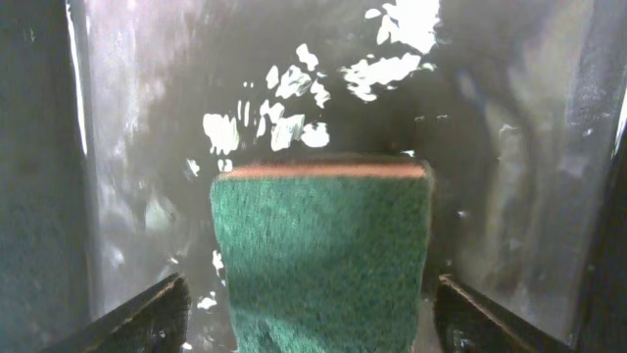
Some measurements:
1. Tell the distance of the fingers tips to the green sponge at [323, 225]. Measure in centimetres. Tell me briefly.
The distance from the fingertips to the green sponge at [323, 225] is 2.9 centimetres.
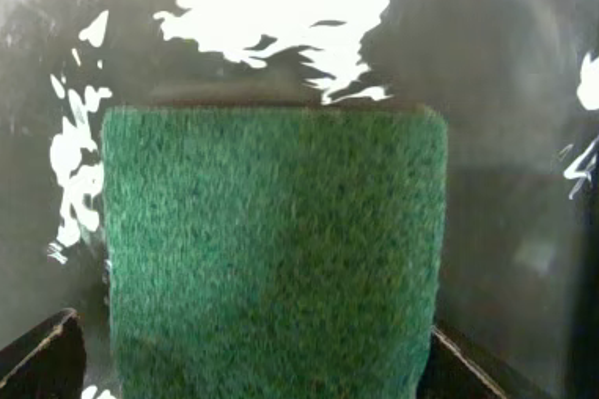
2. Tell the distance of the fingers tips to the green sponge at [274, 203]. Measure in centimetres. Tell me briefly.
The distance from the fingertips to the green sponge at [274, 203] is 3.0 centimetres.
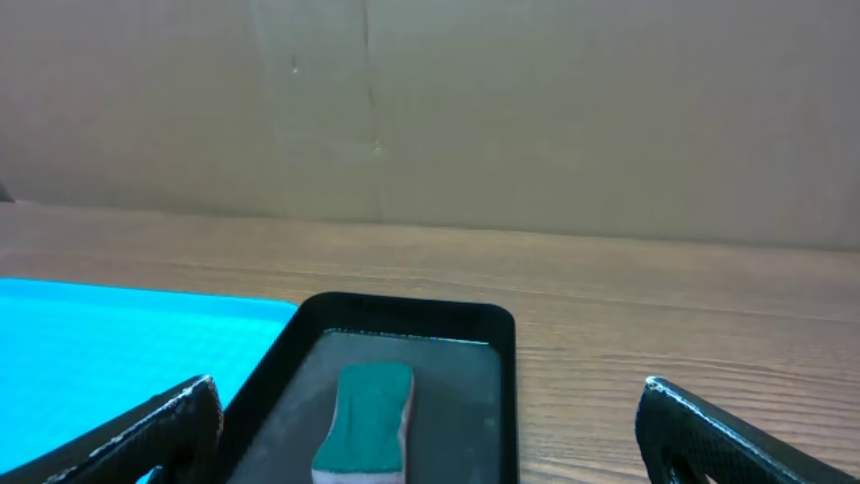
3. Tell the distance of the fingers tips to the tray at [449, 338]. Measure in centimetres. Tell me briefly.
The distance from the fingertips to the tray at [449, 338] is 30.8 centimetres.
